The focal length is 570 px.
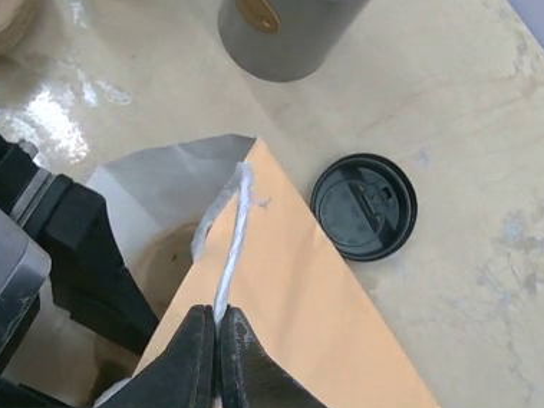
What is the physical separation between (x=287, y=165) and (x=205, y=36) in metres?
0.134

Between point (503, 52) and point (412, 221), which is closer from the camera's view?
point (412, 221)

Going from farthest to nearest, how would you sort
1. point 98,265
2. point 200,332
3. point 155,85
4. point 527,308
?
point 527,308, point 155,85, point 98,265, point 200,332

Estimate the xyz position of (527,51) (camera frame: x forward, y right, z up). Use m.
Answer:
(0.587, 0.249, 0.149)

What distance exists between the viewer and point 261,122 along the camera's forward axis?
0.502m

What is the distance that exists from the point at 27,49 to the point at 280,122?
0.725 ft

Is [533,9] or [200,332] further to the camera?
[533,9]

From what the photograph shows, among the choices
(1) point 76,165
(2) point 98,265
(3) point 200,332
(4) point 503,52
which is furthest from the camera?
(4) point 503,52

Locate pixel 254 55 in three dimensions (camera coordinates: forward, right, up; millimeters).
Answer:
(478, -15, 122)

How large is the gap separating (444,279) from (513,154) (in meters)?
0.143

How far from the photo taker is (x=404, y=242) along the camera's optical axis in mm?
487

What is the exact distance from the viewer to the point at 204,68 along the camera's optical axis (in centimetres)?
49.7

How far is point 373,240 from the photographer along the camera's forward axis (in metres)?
0.500

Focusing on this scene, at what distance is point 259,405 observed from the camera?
7.9cm

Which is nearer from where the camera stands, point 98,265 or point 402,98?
point 98,265

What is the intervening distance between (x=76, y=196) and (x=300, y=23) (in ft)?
0.908

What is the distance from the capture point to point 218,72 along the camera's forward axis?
0.500 m

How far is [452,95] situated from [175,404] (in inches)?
20.73

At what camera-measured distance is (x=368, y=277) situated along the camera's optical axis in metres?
0.501

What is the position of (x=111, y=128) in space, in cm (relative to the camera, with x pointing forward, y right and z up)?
(46.7, -13.4, 6.2)

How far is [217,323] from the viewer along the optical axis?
126mm

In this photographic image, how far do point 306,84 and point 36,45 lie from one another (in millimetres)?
234

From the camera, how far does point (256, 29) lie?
44.5 cm
